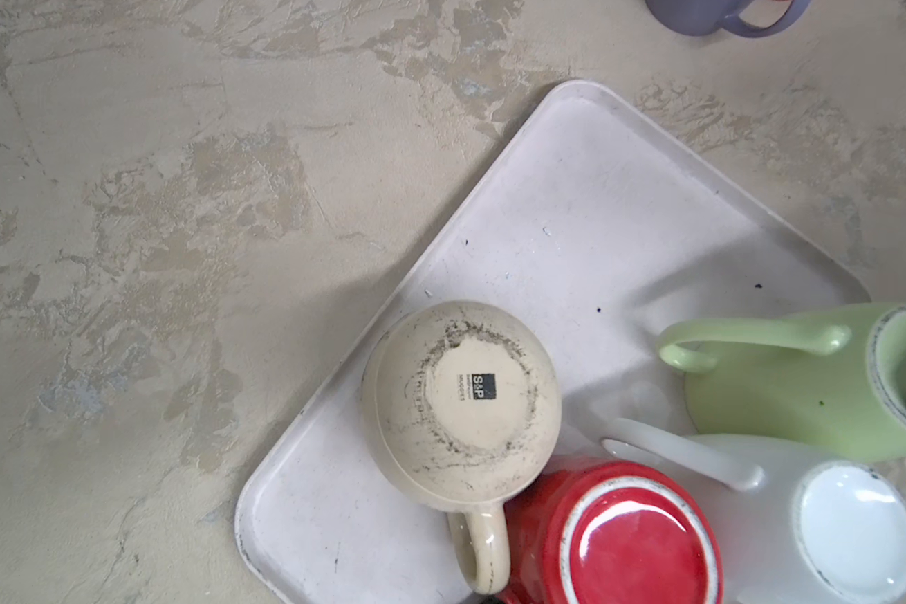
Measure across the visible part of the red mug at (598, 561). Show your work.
Real span ≈ 8.7 cm
Edges: (511, 564), (719, 558)
Apparent span = √((719 − 511)² + (564 − 558)²) = 208 px
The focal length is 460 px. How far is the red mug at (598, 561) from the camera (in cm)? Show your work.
Distance from the camera = focal length × real span ÷ apparent span = 460 × 8.7 ÷ 208 = 19.2 cm
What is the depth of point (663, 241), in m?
0.33
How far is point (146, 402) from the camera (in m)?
0.28
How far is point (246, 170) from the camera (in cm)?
31.9
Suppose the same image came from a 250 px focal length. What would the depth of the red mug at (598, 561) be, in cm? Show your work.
Distance from the camera = focal length × real span ÷ apparent span = 250 × 8.7 ÷ 208 = 10.5 cm
